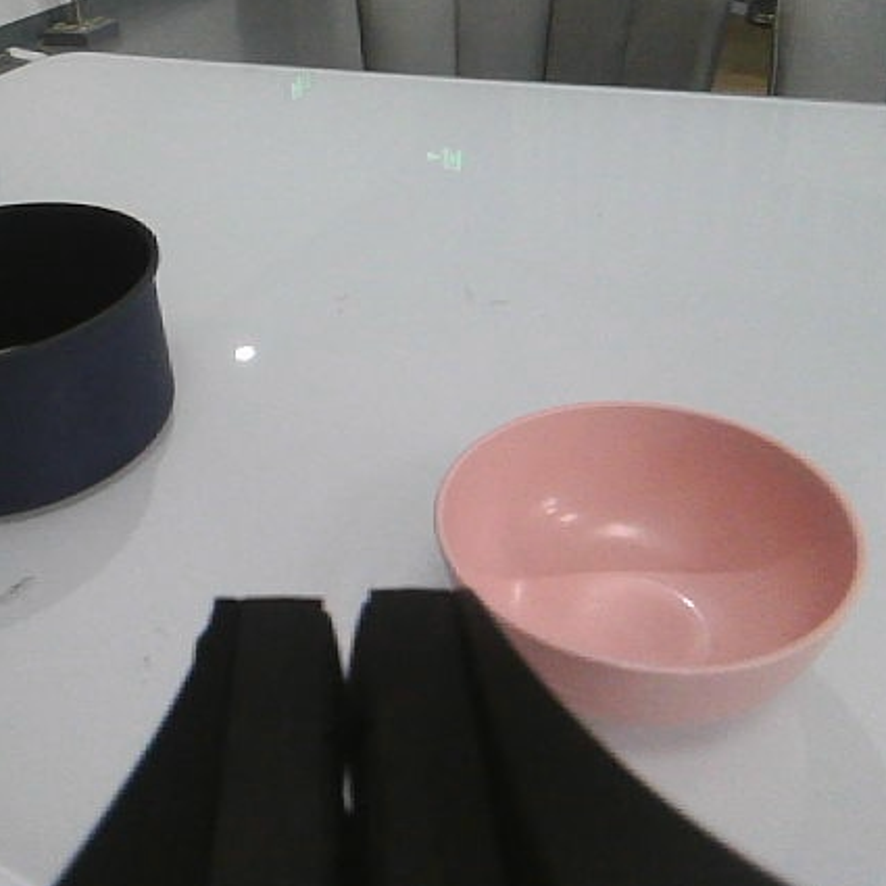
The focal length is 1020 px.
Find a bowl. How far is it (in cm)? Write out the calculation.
Pixel: (653, 551)
Opposite edges: (522, 418), (787, 683)
Apparent span = √((787 - 522)² + (683 - 418)²) = 375 px
Physical span ≈ 13.0 cm
Distance from the camera = focal length · physical span / apparent span = 1020 · 13.0 / 375 = 35.4 cm
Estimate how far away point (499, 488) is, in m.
0.381
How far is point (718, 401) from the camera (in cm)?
50.2
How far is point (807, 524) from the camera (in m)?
0.343
